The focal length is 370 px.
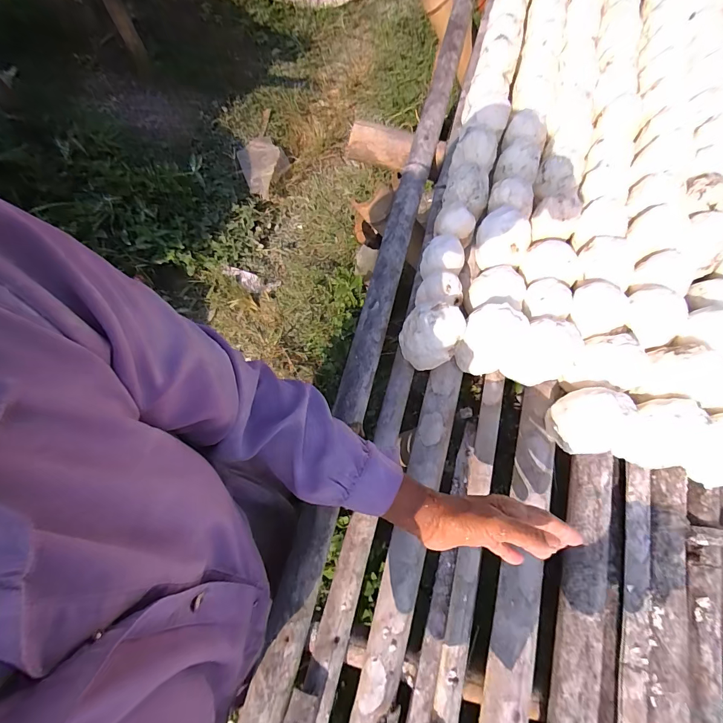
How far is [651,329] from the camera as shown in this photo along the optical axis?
0.523 m

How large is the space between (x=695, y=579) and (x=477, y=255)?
529 millimetres

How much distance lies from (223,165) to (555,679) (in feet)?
5.473

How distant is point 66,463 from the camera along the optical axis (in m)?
0.170

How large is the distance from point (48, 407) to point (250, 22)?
1931mm

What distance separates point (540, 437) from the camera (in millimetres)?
531

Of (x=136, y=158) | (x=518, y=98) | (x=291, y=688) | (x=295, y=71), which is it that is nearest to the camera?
(x=291, y=688)

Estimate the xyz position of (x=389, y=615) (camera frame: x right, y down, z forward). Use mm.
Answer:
(34, 310, 458)

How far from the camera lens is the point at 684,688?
43.0cm

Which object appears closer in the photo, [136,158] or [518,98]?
[518,98]

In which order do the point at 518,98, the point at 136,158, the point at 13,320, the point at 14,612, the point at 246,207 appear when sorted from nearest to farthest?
the point at 14,612
the point at 13,320
the point at 518,98
the point at 136,158
the point at 246,207

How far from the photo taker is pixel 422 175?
2.201 feet

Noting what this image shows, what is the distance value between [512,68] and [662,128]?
0.279 metres

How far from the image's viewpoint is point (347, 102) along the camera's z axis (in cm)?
154.1

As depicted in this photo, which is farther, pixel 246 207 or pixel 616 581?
pixel 246 207

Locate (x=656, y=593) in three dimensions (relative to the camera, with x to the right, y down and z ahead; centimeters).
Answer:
(37.1, 29.3, 47.1)

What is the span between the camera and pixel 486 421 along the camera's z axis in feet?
1.799

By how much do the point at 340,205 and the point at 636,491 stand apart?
1.312 metres

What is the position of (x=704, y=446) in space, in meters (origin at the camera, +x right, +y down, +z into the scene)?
(0.420, 0.104, 0.458)

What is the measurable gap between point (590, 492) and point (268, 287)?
116.0 centimetres

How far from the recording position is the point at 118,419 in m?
0.197

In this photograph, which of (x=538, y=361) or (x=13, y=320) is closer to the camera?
(x=13, y=320)

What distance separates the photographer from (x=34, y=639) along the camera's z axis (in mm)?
140
